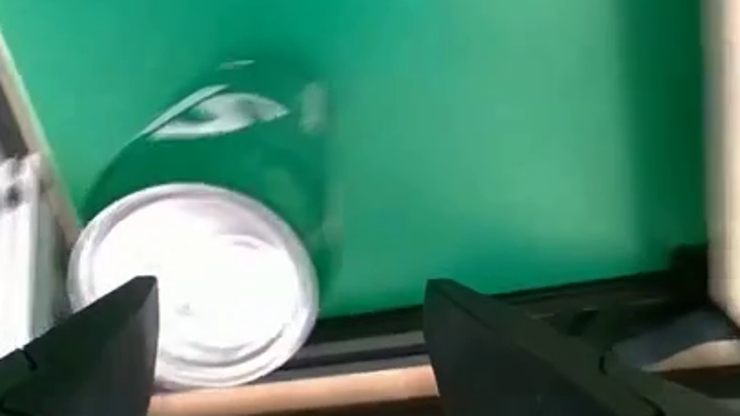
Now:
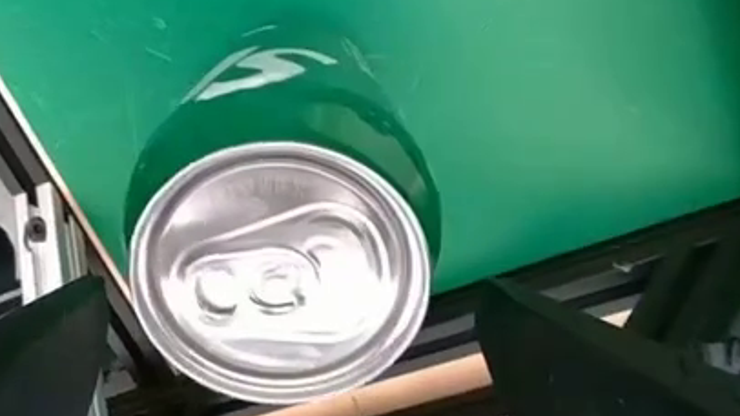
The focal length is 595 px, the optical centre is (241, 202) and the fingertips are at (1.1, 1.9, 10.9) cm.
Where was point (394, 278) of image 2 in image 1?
[286, 302]
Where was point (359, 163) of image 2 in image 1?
[276, 214]
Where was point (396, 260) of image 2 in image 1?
[294, 287]
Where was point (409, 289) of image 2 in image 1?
[298, 311]
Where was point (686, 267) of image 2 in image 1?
[566, 327]
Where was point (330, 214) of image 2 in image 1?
[248, 244]
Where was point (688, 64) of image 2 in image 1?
[601, 151]
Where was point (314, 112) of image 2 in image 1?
[247, 163]
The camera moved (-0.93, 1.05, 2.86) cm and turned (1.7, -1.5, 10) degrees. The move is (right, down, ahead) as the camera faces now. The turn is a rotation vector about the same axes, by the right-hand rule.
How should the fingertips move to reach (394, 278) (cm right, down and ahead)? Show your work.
In image 1: (286, 302)
Lens distortion: small
Without the rotation = (286, 302) rotated by (-1.7, 1.5, -10) degrees = (320, 310)
Parallax in x = 320 - 394 = -74 px
Pixels from centre = 320 - 241 = 79 px
Depth = (focal length * move right - pixels from centre * move ahead) / parallax = (595 * (-0.93) - 79 * 2.86) / (-74) = (-553.35 - 225.94) / (-74) = -779.29 / (-74) = 10.5 cm
Right of the camera = (x - centre x) * depth / focal length = (394 - 241) * 10.5 / 595 = 2.7 cm
Down from the camera = (y - centre y) * depth / focal length = (278 - 202) * 10.5 / 595 = 1.3 cm
Offset = (right, down, depth) - fingertips = (2.7, 1.3, 10.5) - (1.1, 1.9, 10.9) = (1.6, -0.6, -0.4) cm
Would the fingertips close on that exact spot? yes
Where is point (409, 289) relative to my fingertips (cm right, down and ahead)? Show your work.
In image 1: (298, 311)
Lens distortion: small
Without the rotation = (298, 311) rotated by (-1.7, 1.5, -10) degrees = (334, 317)
Parallax in x = 334 - 409 = -75 px
Pixels from centre = 334 - 241 = 93 px
Depth = (focal length * move right - pixels from centre * move ahead) / parallax = (595 * (-0.93) - 93 * 2.86) / (-75) = (-553.35 - 265.98) / (-75) = -819.33 / (-75) = 10.9 cm
Right of the camera = (x - centre x) * depth / focal length = (409 - 241) * 10.9 / 595 = 3.1 cm
Down from the camera = (y - centre y) * depth / focal length = (289 - 202) * 10.9 / 595 = 1.6 cm
Offset = (right, down, depth) - fingertips = (3.1, 1.6, 10.9) - (1.1, 1.9, 10.9) = (2.0, -0.3, 0.0) cm
Would the fingertips close on that exact spot? maybe
